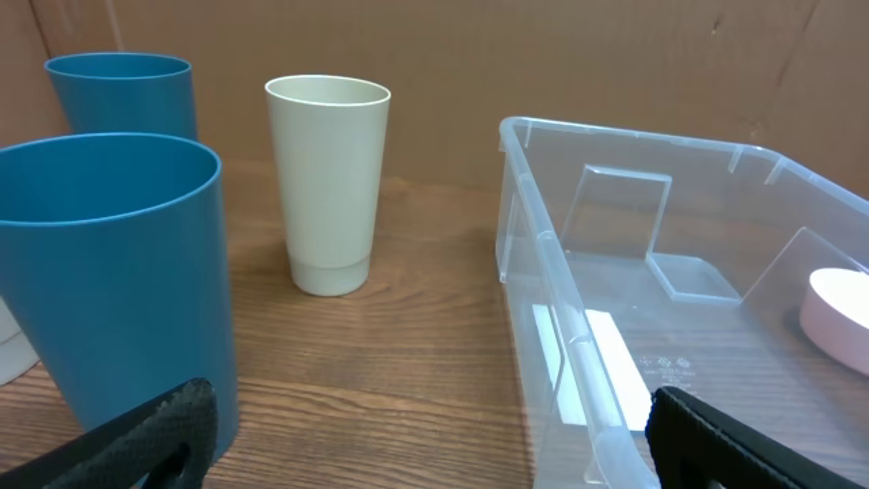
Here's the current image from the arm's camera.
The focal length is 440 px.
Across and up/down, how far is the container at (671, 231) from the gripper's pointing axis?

right by 24.1 cm, down by 11.3 cm

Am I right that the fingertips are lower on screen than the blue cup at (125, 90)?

yes

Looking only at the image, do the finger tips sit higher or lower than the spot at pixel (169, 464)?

higher

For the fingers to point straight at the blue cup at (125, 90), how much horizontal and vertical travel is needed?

left by 20.6 cm, up by 3.7 cm

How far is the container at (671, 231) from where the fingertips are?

43.2 cm

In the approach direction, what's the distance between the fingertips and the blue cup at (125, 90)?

23.5 cm

